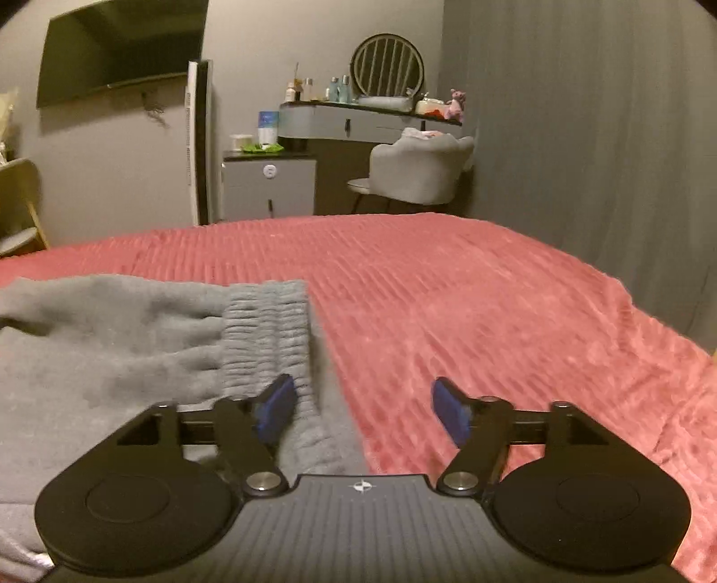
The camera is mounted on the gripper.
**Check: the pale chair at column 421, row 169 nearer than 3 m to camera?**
Yes.

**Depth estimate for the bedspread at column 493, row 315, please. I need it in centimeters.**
I'd say 32.8 cm.

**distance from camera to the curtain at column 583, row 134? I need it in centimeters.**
The camera is 92.8 cm from the curtain at column 583, row 134.

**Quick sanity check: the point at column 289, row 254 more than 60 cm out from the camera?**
No.

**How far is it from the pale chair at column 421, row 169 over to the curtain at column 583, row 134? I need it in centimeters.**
Around 69.8 cm, point to point.

